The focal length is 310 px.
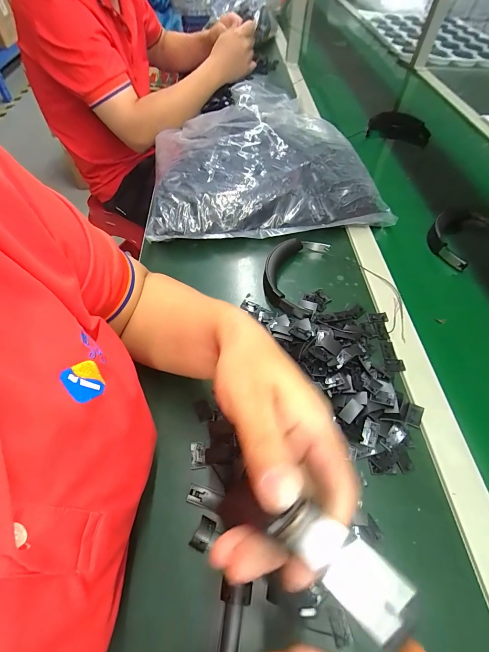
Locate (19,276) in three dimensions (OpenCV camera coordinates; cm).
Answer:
(-12.4, -2.7, 17.2)

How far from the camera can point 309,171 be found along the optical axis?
51.4 cm

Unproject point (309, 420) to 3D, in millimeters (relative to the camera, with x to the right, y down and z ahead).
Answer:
(33, 49, 160)

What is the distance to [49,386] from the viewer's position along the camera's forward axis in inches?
7.05

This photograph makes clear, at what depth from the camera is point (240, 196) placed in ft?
1.585

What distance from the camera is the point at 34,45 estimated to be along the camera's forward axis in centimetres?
63.3

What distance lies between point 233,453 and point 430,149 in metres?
0.886

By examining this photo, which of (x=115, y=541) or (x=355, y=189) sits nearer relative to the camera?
(x=115, y=541)

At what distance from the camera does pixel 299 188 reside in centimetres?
49.8

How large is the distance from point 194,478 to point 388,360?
0.267 metres

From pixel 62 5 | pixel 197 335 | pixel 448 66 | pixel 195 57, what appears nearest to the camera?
pixel 197 335

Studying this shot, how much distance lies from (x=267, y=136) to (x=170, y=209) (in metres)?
0.202

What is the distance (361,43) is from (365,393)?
6.500 feet

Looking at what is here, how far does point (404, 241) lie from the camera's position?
23.02 inches

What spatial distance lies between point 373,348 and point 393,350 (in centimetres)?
2.4

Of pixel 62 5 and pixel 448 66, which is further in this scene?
pixel 448 66

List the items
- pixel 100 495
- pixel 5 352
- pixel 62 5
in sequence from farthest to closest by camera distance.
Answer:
pixel 62 5
pixel 100 495
pixel 5 352

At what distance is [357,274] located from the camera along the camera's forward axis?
0.481 meters

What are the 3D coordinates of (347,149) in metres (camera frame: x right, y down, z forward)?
(0.188, -0.320, 0.565)

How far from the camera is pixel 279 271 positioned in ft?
1.582

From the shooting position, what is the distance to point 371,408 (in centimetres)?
34.3

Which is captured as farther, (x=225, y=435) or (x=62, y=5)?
(x=62, y=5)

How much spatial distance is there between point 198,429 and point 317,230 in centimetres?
37.1
